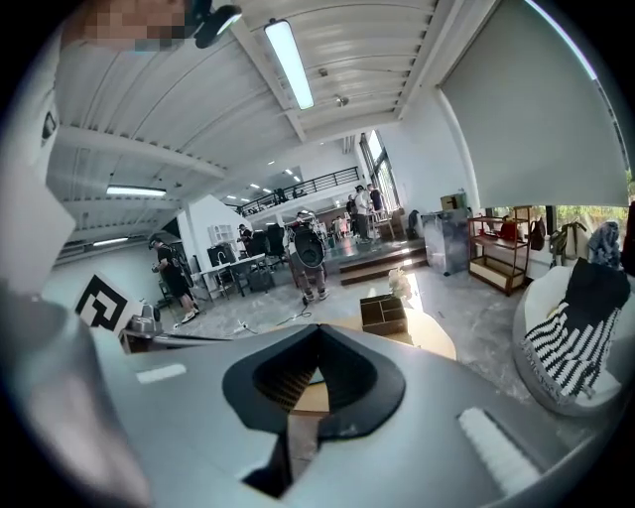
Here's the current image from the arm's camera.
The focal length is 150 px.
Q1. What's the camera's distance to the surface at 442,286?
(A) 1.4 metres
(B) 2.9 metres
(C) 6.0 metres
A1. (A) 1.4 metres

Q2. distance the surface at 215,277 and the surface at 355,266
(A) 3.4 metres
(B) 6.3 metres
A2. (A) 3.4 metres

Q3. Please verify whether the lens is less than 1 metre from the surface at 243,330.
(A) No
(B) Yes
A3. (A) No

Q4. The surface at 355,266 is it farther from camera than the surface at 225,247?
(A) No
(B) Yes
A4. (A) No

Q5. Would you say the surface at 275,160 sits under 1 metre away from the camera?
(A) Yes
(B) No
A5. (B) No

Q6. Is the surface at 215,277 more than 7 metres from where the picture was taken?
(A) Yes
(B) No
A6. (B) No

